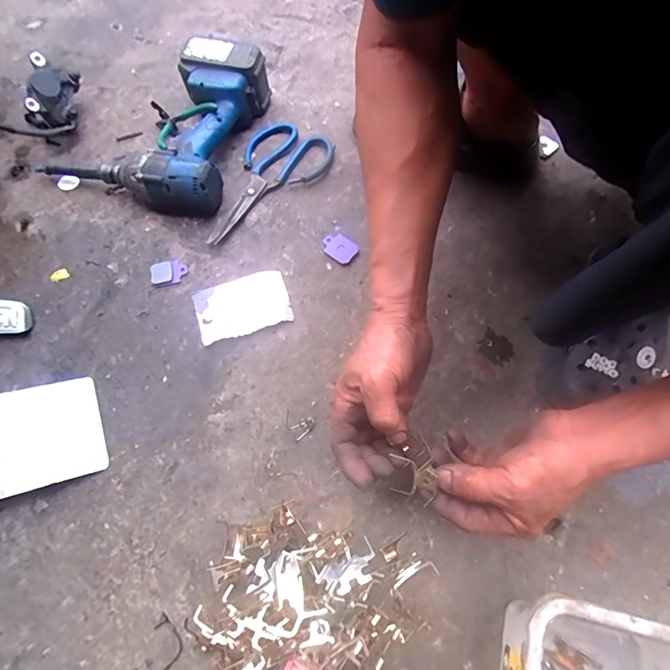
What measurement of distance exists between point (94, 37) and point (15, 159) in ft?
0.793

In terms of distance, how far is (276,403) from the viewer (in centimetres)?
44.8

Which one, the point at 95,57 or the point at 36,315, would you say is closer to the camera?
the point at 36,315

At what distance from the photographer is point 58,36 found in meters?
0.704

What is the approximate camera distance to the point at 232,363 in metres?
0.470

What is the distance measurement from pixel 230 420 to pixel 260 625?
199 millimetres

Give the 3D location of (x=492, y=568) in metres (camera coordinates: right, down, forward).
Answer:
(0.146, 0.217, 0.366)

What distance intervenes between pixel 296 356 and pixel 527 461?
0.268 meters

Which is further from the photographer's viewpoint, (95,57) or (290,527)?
(95,57)

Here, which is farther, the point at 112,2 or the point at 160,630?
the point at 112,2

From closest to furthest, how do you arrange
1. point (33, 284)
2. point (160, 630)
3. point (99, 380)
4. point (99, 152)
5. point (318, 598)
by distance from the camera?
point (318, 598) → point (160, 630) → point (99, 380) → point (33, 284) → point (99, 152)

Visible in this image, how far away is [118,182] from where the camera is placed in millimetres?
572

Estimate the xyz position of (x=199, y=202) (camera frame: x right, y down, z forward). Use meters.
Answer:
(-0.172, -0.168, 0.552)

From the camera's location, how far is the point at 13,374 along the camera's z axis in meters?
0.474

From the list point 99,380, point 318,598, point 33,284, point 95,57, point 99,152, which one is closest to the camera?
point 318,598

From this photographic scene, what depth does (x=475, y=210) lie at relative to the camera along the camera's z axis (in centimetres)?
54.1

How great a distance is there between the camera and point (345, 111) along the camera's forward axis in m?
0.633

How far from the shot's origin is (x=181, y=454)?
429mm

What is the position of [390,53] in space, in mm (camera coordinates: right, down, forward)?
(39, -197, 303)

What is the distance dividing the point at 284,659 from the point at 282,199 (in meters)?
0.497

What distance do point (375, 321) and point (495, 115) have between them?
0.343m

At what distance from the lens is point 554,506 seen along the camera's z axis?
0.274 metres
